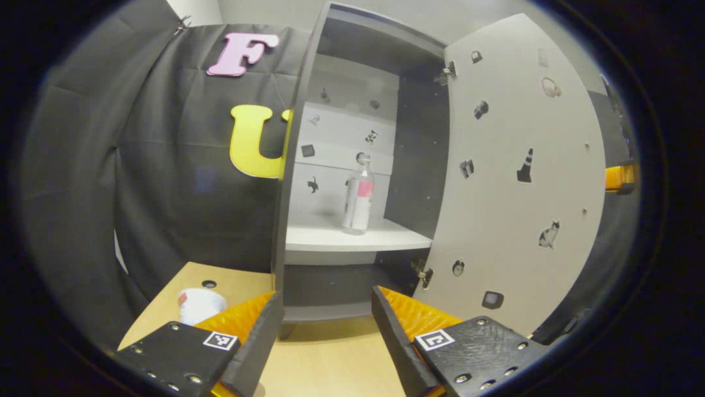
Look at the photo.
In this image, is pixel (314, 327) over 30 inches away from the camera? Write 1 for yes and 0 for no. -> 0
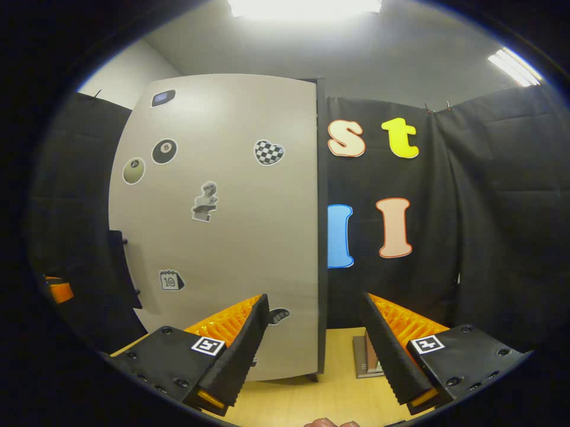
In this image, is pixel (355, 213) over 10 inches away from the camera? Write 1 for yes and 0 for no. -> 1
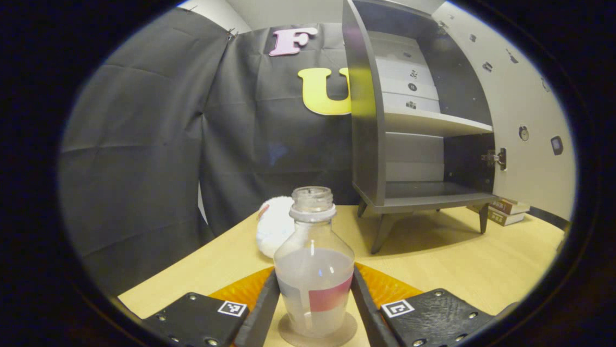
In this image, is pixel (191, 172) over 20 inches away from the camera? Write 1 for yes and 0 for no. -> 1
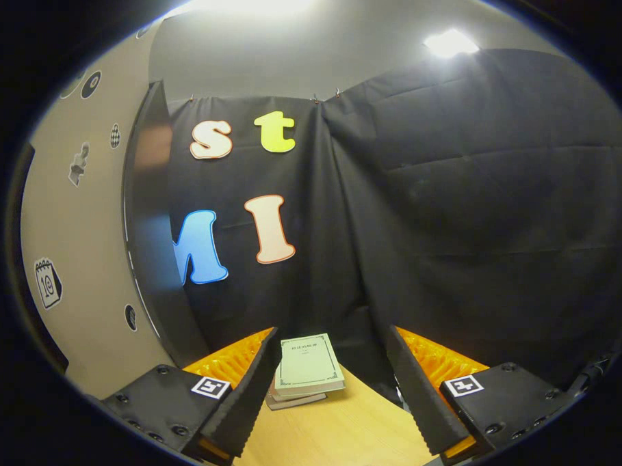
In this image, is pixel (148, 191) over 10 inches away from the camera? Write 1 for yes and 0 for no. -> 1
